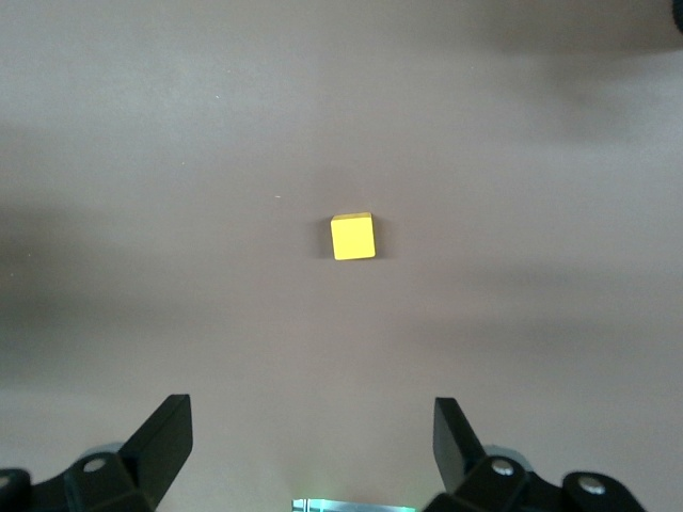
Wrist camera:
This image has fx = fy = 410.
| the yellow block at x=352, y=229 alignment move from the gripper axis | 2.4 cm right and 5.4 cm up |
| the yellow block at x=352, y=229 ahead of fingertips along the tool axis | 34.6 cm |
